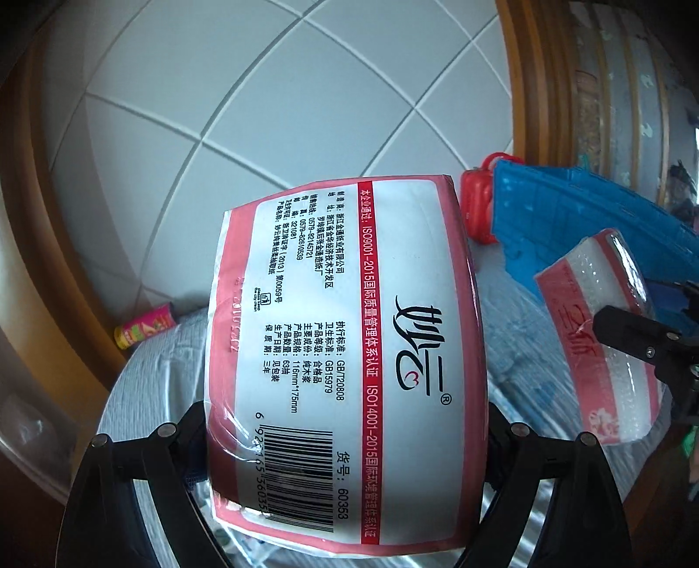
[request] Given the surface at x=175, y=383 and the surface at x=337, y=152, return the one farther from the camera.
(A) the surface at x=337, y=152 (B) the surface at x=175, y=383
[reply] A
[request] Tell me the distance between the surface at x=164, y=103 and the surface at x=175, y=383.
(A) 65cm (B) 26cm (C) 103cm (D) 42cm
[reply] A
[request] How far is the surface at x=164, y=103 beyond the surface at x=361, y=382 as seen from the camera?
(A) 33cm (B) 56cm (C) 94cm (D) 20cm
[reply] A
